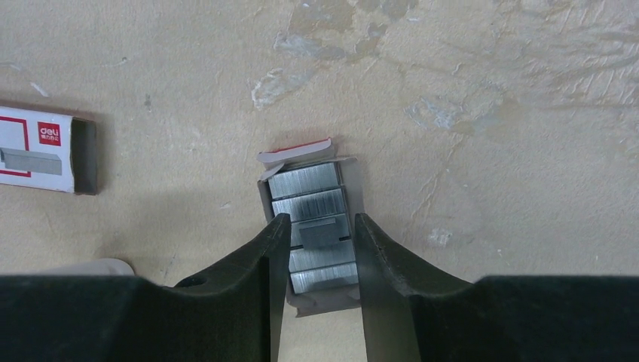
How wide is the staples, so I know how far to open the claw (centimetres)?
1.3 cm
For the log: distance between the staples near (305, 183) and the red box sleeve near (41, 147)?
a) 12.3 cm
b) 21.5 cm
a
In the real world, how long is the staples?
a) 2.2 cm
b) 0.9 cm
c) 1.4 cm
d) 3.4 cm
d
